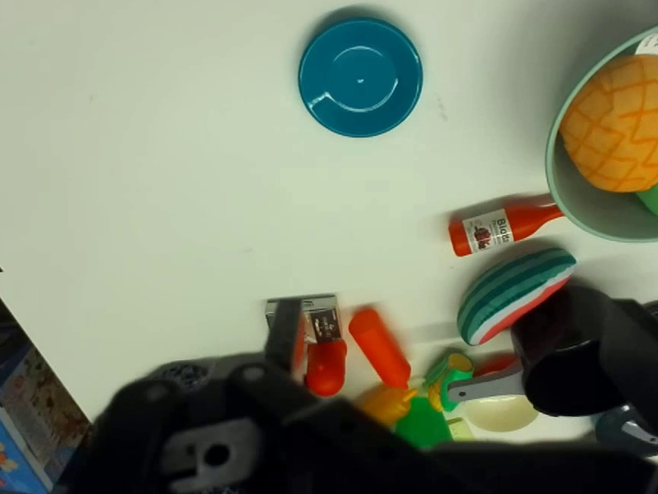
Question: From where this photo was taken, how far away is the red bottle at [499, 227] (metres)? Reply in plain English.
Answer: From the viewpoint of this photo, the red bottle at [499, 227] is 0.490 m away.

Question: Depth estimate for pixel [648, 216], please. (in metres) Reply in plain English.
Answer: The distance from the camera to pixel [648, 216] is 0.433 m.

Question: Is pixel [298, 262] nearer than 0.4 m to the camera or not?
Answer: No

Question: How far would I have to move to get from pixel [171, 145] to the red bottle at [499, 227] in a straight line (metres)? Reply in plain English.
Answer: The 3D distance between pixel [171, 145] and the red bottle at [499, 227] comes to 0.302 m.

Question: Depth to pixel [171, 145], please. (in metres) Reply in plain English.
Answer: The z-distance from the camera to pixel [171, 145] is 0.502 m.

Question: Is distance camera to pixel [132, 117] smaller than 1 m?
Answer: Yes

